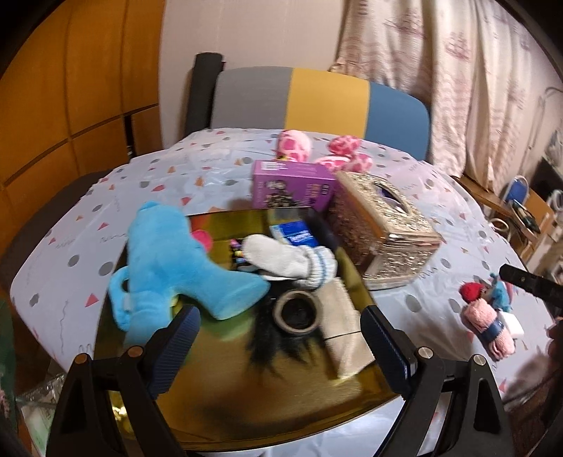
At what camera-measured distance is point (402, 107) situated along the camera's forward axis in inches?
30.64

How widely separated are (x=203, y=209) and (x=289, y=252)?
236mm

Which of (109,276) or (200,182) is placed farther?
(200,182)

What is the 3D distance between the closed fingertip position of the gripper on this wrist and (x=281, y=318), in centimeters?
8.9

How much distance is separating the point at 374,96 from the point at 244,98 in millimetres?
631

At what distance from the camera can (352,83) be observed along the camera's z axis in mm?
775

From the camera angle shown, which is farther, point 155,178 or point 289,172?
point 155,178

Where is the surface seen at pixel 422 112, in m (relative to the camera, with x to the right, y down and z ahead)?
(0.733, -0.684, 0.768)

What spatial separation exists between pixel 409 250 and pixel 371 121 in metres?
0.896

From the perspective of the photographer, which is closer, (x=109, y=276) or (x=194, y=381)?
(x=194, y=381)

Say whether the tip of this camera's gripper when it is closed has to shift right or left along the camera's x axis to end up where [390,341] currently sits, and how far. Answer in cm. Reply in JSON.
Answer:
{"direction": "right", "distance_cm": 4.6}

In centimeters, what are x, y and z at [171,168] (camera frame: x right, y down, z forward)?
(-29.4, -21.0, 51.4)

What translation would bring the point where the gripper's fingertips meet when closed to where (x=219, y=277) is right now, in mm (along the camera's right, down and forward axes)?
(-58, -4, 74)

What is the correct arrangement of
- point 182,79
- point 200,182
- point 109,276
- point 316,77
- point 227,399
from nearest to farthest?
point 227,399, point 109,276, point 200,182, point 316,77, point 182,79

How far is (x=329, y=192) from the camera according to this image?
1.009 ft

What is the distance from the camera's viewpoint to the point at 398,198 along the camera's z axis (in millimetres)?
280

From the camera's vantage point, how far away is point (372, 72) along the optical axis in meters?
0.807

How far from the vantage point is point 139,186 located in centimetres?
44.5

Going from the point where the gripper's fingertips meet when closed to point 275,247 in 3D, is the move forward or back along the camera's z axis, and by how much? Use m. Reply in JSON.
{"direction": "forward", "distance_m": 0.082}

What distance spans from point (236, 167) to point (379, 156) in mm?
546

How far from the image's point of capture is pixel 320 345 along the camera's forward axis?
0.703 feet

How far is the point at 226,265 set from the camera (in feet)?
0.941

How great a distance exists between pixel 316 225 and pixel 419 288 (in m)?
0.198

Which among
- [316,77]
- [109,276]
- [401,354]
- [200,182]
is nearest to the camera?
[401,354]

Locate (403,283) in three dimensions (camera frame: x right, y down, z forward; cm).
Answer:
(18.1, 5.5, 27.7)

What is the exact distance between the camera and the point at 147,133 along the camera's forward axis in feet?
3.385

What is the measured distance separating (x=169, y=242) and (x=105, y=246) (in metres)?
0.215
